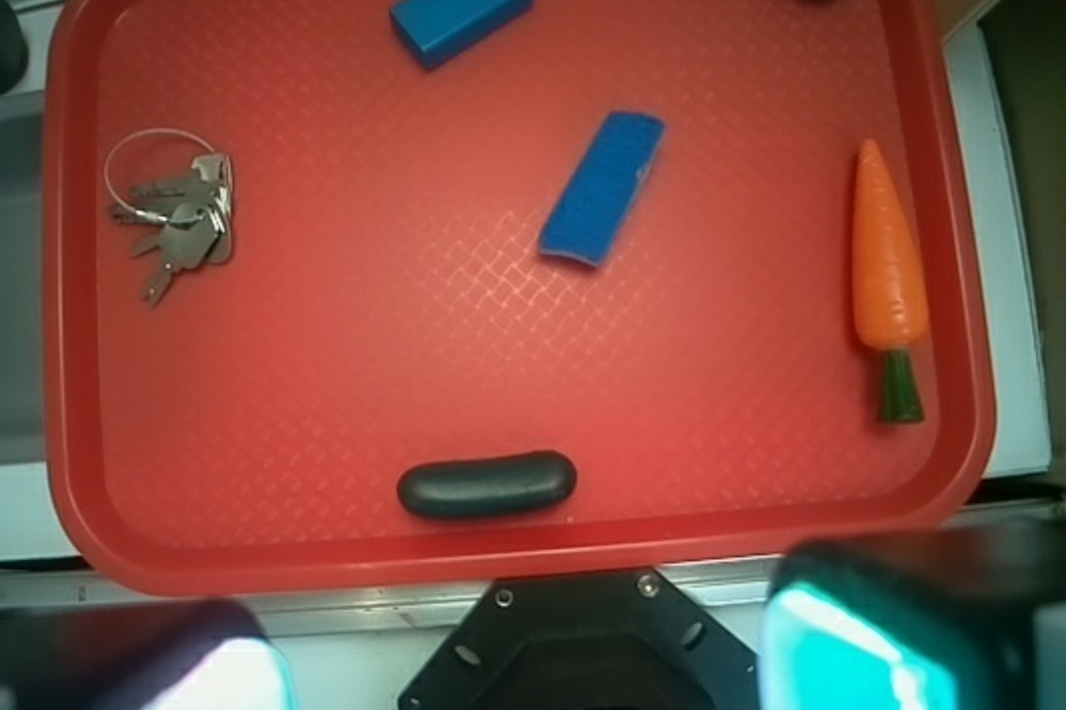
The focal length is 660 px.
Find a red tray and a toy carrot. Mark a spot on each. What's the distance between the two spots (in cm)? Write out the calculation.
Red tray: at (327, 418), depth ~ 29.0 cm
Toy carrot: at (886, 275), depth ~ 27.5 cm
Difference across the image ~ 24.8 cm
Depth difference = 29.0 - 27.5 = 1.5 cm
Total distance = sqrt(difference across the image**2 + depth difference**2) = sqrt(24.8**2 + 1.5**2) = 24.8 cm
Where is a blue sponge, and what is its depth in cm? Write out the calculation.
Position in the image: (604, 187)
Edges: (567, 258), (637, 113)
Size in pixels = sqrt((637 - 567)**2 + (258 - 113)**2) = 161 px
True size ~ 7.0 cm
Depth = focal length * true size / size in pixels = 660 * 7.0 / 161 = 28.7 cm
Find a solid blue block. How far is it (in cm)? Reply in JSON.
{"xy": [461, 5], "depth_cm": 29.1}
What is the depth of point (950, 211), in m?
0.28
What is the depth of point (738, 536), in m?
0.28
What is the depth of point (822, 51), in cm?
30.4
